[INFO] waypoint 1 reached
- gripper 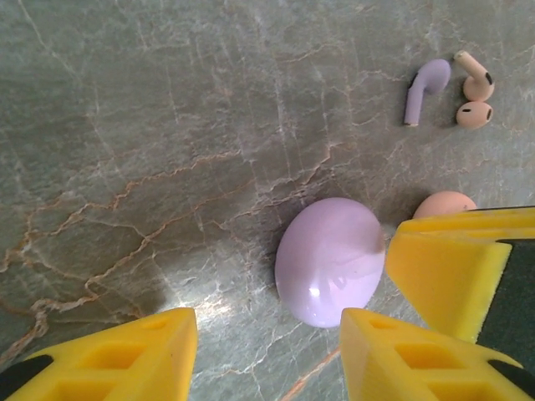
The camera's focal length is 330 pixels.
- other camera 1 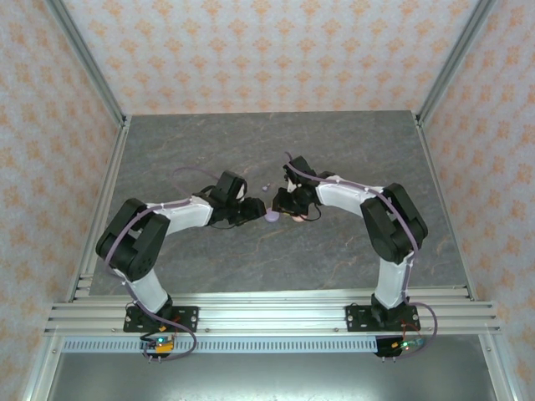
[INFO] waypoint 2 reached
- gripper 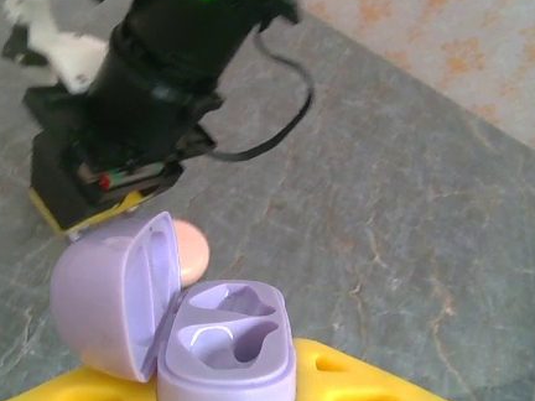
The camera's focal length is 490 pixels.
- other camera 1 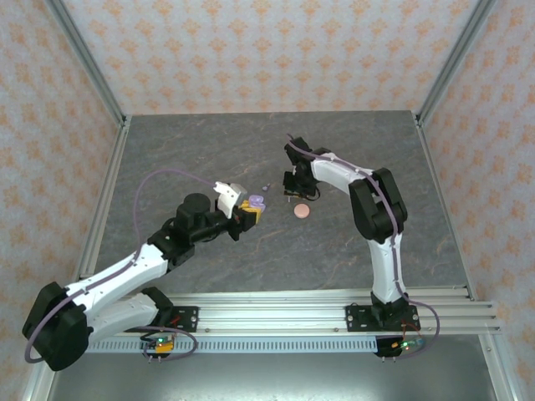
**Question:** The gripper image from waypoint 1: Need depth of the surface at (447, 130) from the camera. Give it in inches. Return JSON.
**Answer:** {"answer_in": 7.1}

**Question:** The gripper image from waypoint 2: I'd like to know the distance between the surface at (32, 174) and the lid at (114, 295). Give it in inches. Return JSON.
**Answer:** {"answer_in": 9.5}

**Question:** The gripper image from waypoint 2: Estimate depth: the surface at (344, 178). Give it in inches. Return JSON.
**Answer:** {"answer_in": 18.3}

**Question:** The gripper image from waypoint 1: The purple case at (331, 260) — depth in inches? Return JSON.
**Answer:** {"answer_in": 4.4}

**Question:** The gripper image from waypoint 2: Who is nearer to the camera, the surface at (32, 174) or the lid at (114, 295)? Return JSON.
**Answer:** {"answer": "lid at (114, 295)"}

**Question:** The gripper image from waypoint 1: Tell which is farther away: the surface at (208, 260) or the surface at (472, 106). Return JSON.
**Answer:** {"answer": "surface at (472, 106)"}

